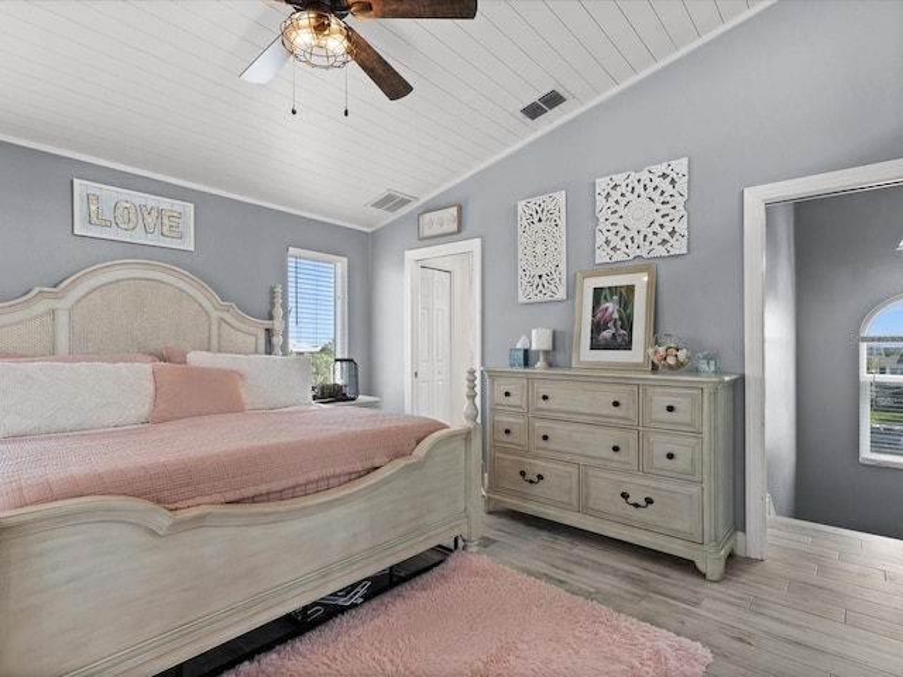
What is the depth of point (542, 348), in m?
3.445
